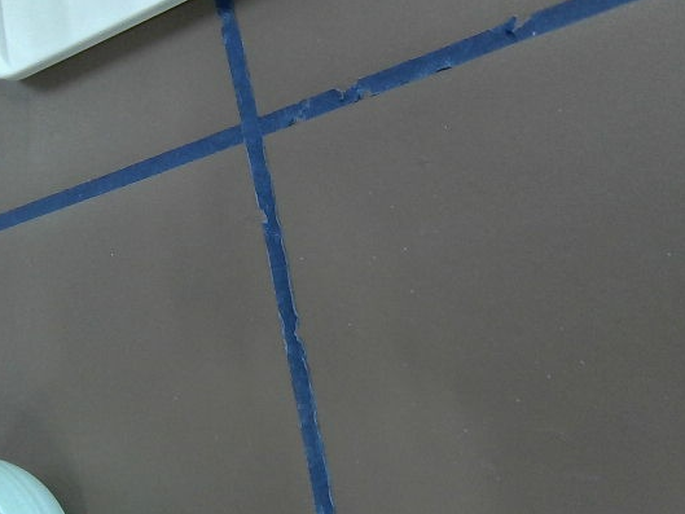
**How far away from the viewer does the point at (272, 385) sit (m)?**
approximately 0.29 m

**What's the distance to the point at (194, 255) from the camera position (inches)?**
approximately 12 in

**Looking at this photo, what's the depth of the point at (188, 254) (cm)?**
approximately 31 cm

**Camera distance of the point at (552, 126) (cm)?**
approximately 25 cm

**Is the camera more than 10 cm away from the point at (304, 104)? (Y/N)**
Y

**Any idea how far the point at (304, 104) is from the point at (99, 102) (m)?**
approximately 0.13 m

